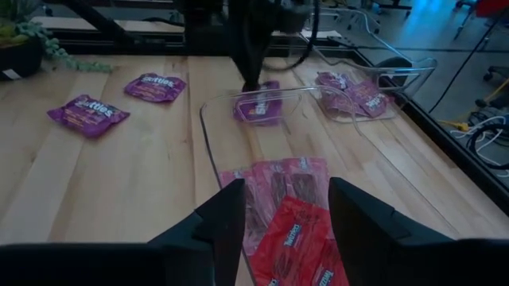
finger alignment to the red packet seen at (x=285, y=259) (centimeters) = right: 1.5 and down: 12.5
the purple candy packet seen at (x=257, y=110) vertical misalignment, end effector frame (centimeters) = down: 4.0
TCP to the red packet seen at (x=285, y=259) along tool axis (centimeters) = 8.9
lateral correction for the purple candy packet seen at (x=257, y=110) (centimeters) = left: 1.0
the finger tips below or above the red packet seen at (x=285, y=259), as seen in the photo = above
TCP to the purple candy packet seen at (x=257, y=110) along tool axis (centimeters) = 32.2
